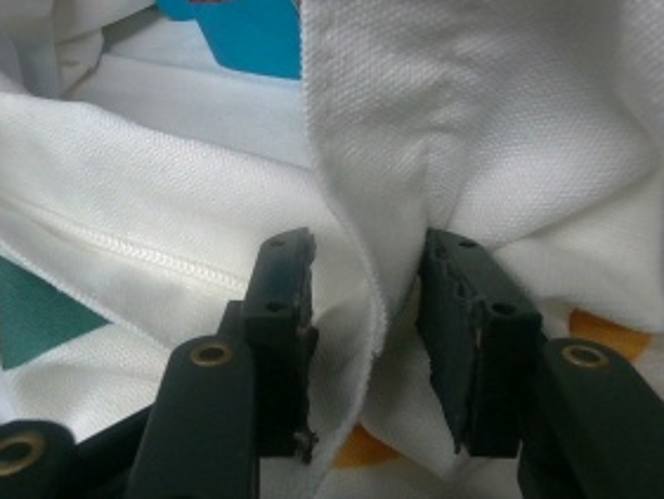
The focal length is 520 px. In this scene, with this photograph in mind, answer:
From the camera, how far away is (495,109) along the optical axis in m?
0.088

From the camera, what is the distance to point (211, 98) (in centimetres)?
18.9

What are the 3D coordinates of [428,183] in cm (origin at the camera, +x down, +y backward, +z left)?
(-1.1, -8.5, -1.6)

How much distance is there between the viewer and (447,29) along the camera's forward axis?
0.252ft

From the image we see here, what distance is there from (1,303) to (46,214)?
0.025 metres

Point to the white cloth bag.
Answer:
(525, 121)

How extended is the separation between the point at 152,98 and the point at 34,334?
11.1cm

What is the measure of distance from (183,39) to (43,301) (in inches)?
5.63

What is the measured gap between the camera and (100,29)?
0.219 metres

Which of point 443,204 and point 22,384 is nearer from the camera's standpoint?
point 443,204

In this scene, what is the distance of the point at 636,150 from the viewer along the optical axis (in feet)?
0.285

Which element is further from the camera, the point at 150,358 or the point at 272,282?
the point at 150,358

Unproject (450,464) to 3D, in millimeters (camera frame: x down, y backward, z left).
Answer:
(35, -85, -19)

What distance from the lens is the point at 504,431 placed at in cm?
7.3

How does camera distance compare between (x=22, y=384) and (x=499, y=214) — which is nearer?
(x=499, y=214)

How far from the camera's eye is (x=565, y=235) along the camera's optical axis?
88mm

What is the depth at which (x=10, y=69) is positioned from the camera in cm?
17.7

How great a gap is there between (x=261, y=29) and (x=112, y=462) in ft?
0.495
